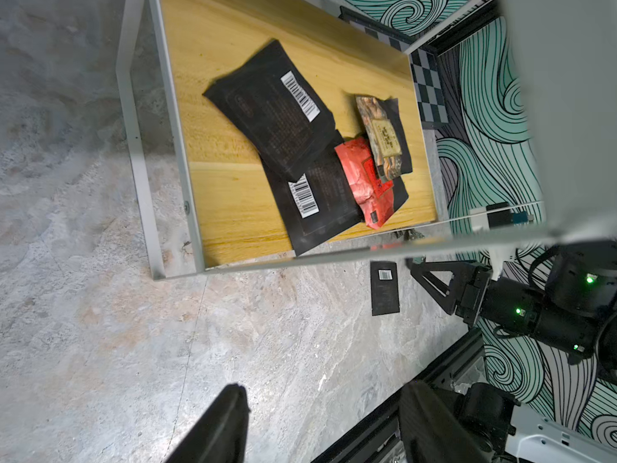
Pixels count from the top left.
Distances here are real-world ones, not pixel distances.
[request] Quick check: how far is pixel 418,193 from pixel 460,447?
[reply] Approximately 29.1 cm.
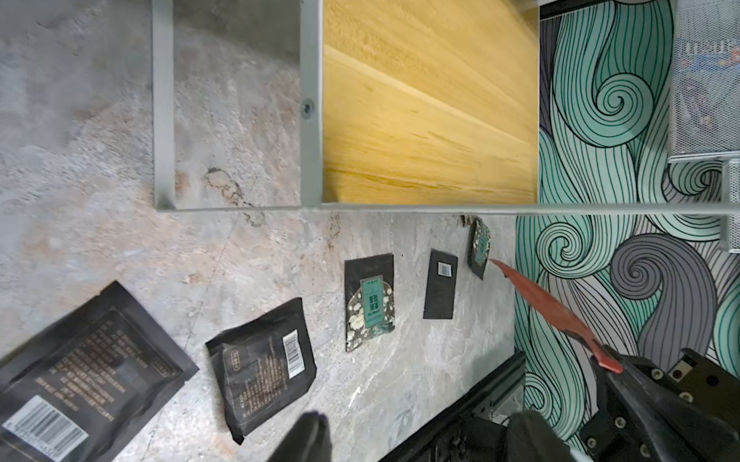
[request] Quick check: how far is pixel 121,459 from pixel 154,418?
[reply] Approximately 2.4 cm.
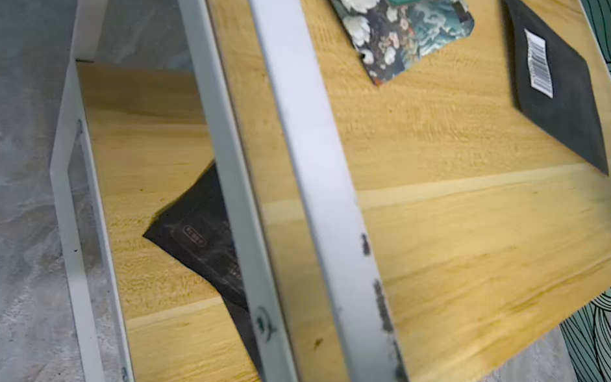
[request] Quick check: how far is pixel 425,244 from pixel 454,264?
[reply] Approximately 1.3 cm.
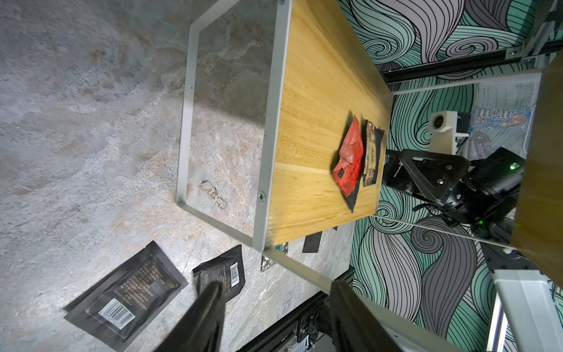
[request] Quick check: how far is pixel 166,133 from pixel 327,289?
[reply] Approximately 22.8 cm.
